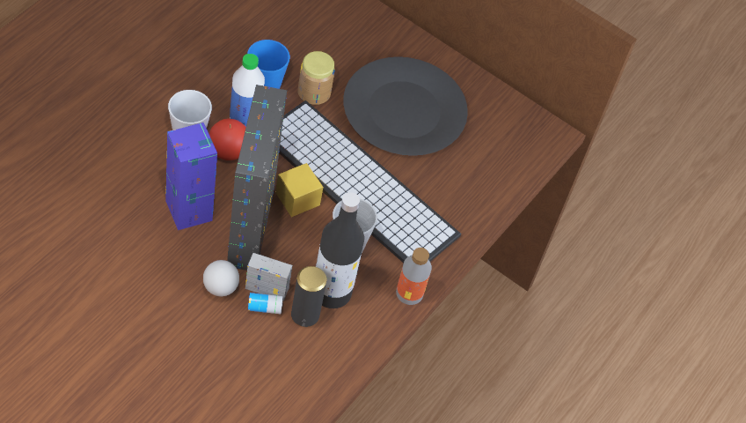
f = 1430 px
The camera sees the cube seen at [299, 189] at a depth of 2.7 m.
